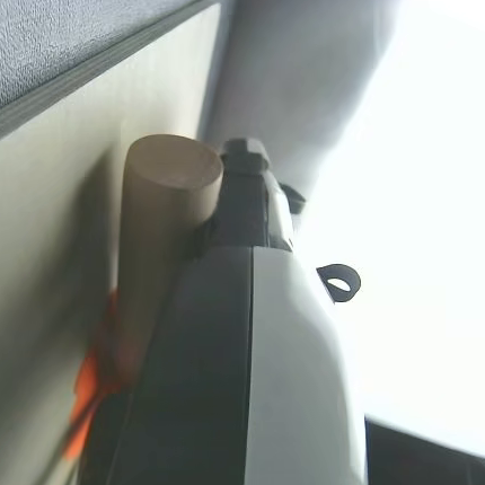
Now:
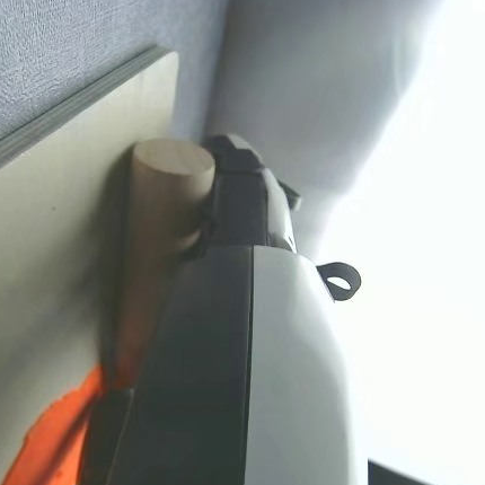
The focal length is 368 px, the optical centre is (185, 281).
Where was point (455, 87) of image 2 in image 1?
[422, 52]
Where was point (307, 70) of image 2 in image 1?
[304, 38]
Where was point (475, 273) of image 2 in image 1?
[441, 218]
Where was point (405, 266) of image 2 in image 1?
[383, 215]
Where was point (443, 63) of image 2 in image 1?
[413, 32]
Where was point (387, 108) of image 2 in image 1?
[369, 70]
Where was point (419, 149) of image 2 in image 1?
[394, 106]
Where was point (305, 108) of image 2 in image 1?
[302, 71]
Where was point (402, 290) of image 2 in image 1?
[380, 238]
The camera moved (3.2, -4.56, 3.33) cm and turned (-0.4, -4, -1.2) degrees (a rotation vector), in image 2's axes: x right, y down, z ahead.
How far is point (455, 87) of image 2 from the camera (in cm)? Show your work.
Match in image 1: (422, 52)
Lens distortion: too large to triangulate
Depth ~ 18.2 cm
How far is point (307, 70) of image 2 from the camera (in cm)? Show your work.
Match in image 1: (304, 38)
Lens distortion: too large to triangulate
Depth ~ 19.4 cm
